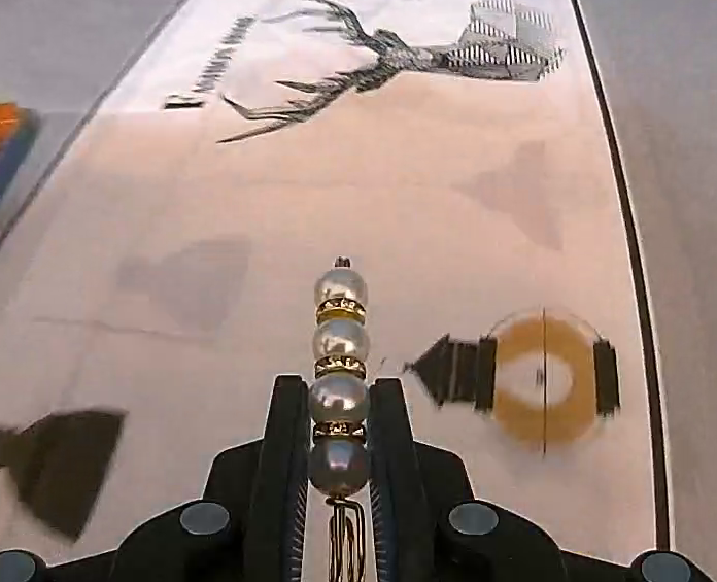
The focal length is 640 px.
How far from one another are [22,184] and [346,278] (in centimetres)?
28.4

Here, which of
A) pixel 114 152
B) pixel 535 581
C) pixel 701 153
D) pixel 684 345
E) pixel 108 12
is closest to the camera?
pixel 535 581

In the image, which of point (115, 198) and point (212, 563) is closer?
point (212, 563)

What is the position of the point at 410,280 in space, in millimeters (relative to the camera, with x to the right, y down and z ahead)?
(22, -4, 270)

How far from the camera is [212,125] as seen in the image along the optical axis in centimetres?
35.5

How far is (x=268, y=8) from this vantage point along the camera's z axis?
452 mm

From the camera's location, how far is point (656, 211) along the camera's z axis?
284 mm

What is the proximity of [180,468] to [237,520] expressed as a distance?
0.501 ft

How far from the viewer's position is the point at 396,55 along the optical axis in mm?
390

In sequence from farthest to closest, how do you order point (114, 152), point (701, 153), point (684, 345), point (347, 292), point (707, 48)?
point (707, 48)
point (114, 152)
point (701, 153)
point (684, 345)
point (347, 292)

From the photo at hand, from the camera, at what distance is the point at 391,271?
274 millimetres

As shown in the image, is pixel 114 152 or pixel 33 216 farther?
pixel 114 152

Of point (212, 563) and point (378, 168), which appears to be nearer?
point (212, 563)

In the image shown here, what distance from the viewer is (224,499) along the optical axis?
0.283 feet

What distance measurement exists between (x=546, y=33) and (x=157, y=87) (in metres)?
0.268

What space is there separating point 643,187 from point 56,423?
0.292m

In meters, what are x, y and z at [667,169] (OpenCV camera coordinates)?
(0.163, -0.060, 0.302)

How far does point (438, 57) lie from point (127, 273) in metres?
0.236

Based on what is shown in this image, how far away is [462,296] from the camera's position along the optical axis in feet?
0.861

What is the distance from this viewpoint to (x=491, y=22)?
0.413 m

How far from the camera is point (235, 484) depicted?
8.9cm

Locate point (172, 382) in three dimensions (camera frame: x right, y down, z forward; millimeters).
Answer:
(-74, 38, 245)

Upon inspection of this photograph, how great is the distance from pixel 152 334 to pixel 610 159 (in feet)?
0.792
